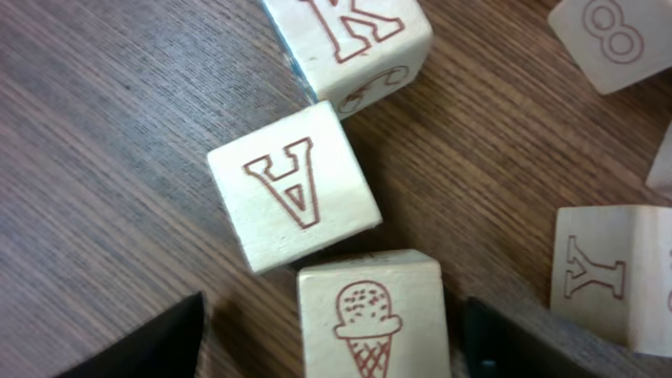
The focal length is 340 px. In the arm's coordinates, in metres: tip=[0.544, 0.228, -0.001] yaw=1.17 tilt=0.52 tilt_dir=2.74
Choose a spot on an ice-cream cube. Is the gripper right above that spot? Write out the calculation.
Ice-cream cube: pixel (374, 314)
Going straight down, the gripper lands at: (332, 312)
Error right in the image ~ 0.008 m
Error up in the image ~ 0.006 m
Image right, in the arm's axes = (cos(yaw), sin(yaw)) = (cos(1.17), sin(1.17)) = (0.390, 0.921)
Image up, in the arm's axes = (-sin(yaw), cos(yaw)) = (-0.921, 0.390)
Move = error right * image right + error up * image up = 0.008 * (0.390, 0.921) + 0.006 * (-0.921, 0.390) = (-0.002, 0.010) m
Goal = tip + move = (0.544, 0.228) + (-0.002, 0.010) = (0.542, 0.238) m
Distance to move = sqrt((-0.002)**2 + 0.010**2) = 0.010 m
Lined up (within 0.02 m)? 0.010 < 0.02, so yes
